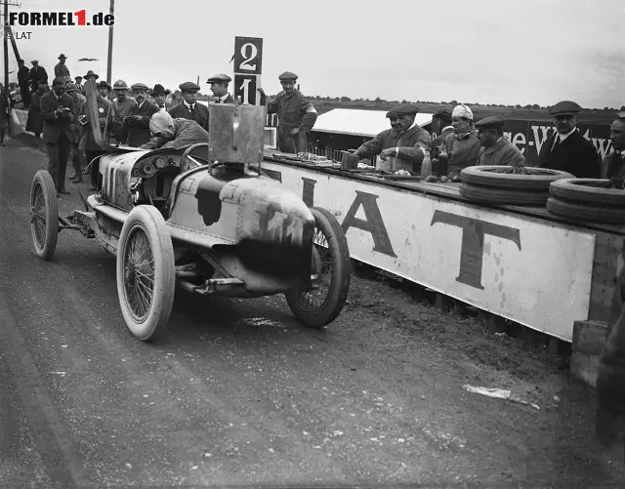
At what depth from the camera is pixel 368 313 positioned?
689cm

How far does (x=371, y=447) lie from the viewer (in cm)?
420

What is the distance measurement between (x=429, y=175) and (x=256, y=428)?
4.41 metres

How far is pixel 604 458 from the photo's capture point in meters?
4.20

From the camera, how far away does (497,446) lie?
4.29m

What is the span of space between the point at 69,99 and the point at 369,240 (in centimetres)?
837

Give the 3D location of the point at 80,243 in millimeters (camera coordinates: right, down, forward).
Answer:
(-2691, -11, 9430)

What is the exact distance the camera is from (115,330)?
6.13 meters

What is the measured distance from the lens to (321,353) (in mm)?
5734

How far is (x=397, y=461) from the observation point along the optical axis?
4051mm

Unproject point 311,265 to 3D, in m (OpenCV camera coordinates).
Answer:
(-0.01, 0.15, 5.84)

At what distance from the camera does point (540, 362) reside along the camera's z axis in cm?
571

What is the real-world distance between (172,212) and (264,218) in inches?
43.4

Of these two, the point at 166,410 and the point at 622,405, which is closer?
the point at 622,405

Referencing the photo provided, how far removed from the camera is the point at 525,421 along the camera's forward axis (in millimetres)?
4668

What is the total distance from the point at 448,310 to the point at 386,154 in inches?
88.1

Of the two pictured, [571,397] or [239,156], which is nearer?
[571,397]

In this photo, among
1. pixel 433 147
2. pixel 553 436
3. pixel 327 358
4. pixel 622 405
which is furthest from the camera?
pixel 433 147

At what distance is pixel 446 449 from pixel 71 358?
2.63 m

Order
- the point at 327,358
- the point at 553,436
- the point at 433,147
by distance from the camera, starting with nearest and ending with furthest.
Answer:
the point at 553,436, the point at 327,358, the point at 433,147

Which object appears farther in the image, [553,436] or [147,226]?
[147,226]

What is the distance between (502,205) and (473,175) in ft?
1.17

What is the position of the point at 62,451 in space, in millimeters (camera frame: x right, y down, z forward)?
(-1240, 1025, 4023)
